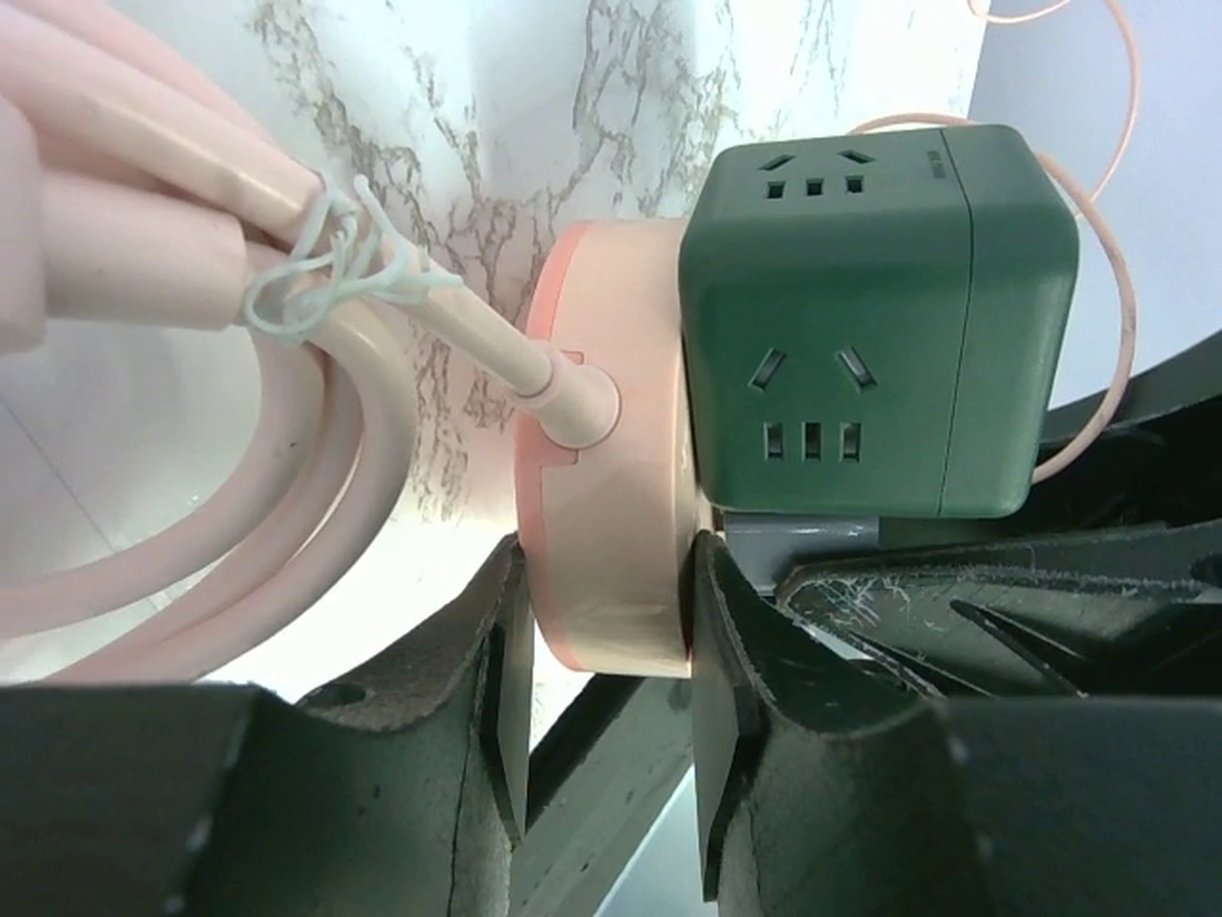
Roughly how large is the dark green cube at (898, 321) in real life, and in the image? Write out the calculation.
True span ≈ 5.4 cm
Opposite edges: (684, 321), (1066, 321)
Apparent span = 1066 − 684 = 382 px
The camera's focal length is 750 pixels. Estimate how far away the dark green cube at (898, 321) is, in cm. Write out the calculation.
Depth = focal length × true span / apparent span = 750 × 5.4 / 382 = 10.6 cm
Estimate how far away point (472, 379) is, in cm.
17.3
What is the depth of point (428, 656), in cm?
8.8
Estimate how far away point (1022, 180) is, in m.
0.113
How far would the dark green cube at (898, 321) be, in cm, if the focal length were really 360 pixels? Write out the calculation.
Depth = focal length × true span / apparent span = 360 × 5.4 / 382 = 5.1 cm
